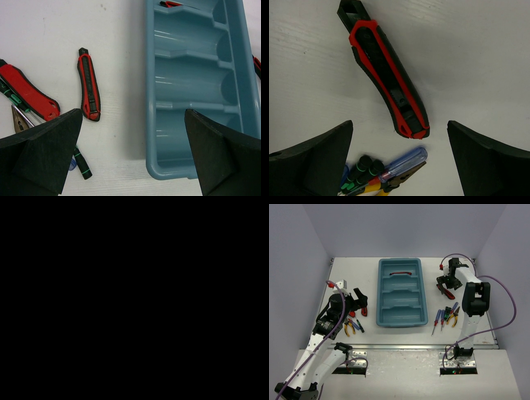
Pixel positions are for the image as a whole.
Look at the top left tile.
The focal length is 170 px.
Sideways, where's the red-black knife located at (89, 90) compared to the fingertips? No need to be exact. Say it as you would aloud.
ten centimetres left

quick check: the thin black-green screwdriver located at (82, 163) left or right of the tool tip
left

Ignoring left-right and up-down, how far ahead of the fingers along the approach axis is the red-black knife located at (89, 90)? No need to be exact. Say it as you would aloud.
fourteen centimetres

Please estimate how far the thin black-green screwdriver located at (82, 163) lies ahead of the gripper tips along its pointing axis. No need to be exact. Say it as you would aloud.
two centimetres

